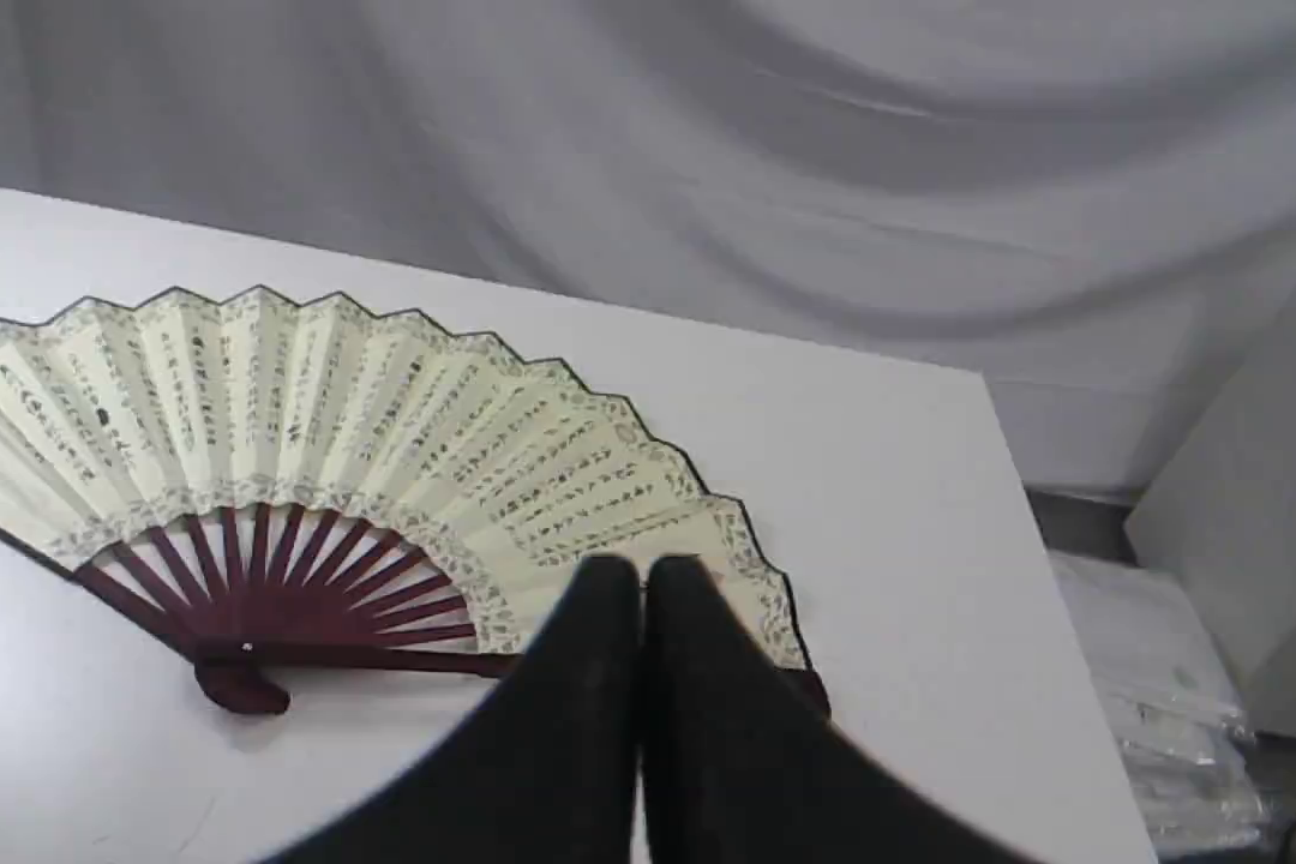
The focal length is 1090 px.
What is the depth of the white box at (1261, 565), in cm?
159.2
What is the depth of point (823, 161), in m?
1.532
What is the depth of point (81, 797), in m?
0.490
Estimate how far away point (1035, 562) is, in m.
0.730
